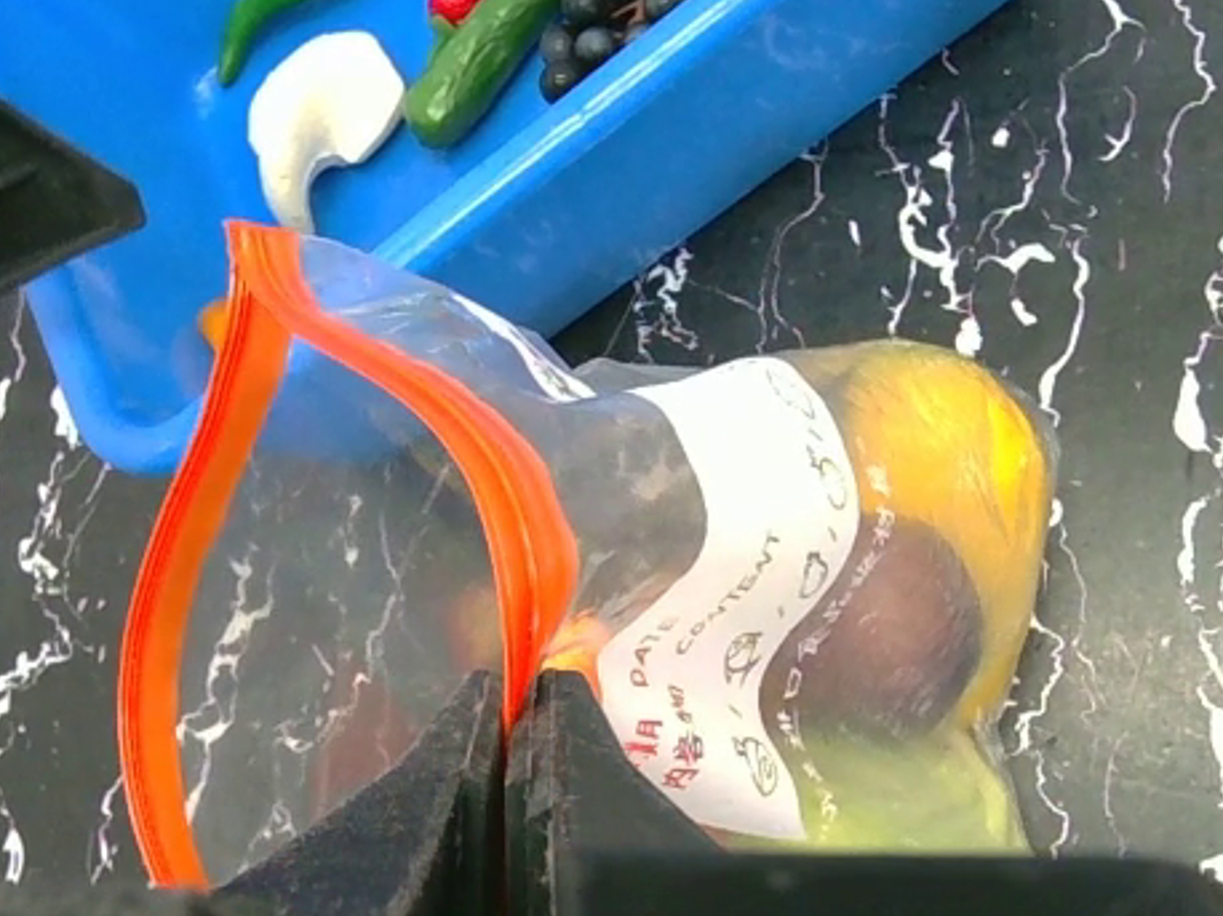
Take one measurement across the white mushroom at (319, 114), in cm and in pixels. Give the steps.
Real size: about 8.5 cm
Edges: (262, 187), (378, 41)
Size in the image = sqrt((378 - 262)^2 + (187 - 41)^2) = 186 px
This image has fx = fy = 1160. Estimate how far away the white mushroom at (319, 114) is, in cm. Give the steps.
Distance = focal length * real size / size in the image = 1160 * 8.5 / 186 = 53.0 cm
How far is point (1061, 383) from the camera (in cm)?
38.5
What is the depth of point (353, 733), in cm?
19.8
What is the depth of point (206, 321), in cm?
47.6
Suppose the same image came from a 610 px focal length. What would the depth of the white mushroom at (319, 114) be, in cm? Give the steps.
Distance = focal length * real size / size in the image = 610 * 8.5 / 186 = 27.9 cm
